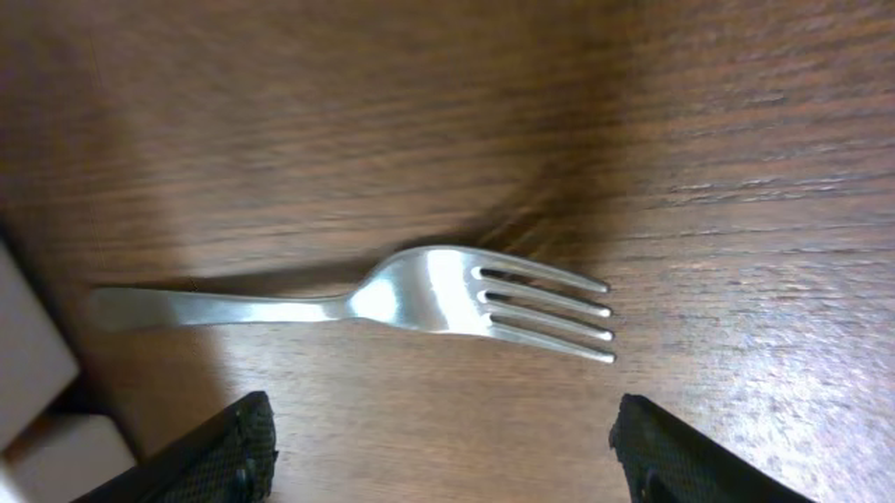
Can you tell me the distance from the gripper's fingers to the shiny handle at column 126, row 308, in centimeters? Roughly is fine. 14 centimeters
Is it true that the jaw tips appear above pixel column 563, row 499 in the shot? yes
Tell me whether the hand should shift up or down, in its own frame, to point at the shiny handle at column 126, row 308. down
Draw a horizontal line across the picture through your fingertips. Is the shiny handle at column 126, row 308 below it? no
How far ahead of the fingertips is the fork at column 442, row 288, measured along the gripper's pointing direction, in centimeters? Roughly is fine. 3 centimeters
